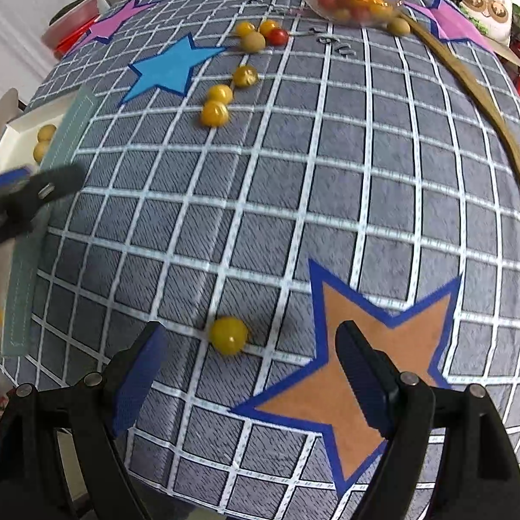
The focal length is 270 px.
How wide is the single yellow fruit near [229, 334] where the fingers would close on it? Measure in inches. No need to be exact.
approximately 1 inch
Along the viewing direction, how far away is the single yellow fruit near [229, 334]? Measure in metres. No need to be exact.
approximately 0.14 metres
